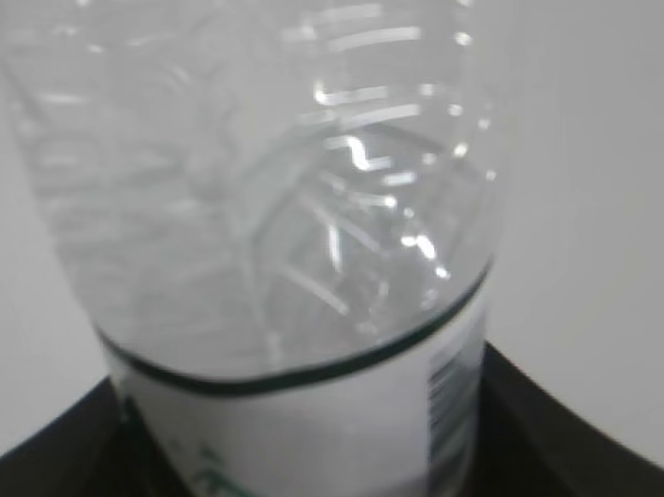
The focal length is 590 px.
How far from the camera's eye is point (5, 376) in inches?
13.15

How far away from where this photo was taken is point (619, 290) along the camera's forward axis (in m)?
0.296

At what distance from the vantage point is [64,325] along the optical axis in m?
0.350

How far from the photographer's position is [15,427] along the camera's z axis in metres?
0.336

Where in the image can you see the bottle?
(277, 202)

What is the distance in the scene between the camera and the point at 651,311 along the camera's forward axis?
0.293 m

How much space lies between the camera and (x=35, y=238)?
0.352m

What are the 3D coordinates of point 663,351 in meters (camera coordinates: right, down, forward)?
(0.157, 0.049, 0.291)

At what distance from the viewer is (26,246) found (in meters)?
0.352

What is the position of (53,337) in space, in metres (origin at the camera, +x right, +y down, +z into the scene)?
(-0.163, 0.052, 0.349)

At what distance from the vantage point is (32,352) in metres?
0.350
